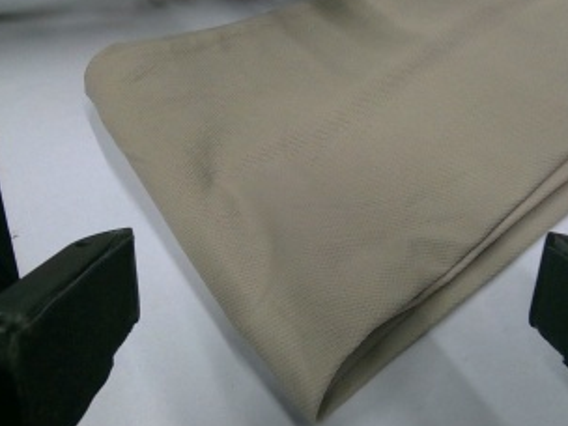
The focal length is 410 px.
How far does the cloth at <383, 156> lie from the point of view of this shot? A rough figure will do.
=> 6 in or so.
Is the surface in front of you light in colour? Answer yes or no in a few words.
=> Yes, it is light.
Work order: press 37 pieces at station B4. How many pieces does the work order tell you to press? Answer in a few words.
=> 37 pieces
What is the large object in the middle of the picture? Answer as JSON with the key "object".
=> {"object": "folded beige cloth"}
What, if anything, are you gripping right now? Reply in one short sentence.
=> I am not gripping anything.
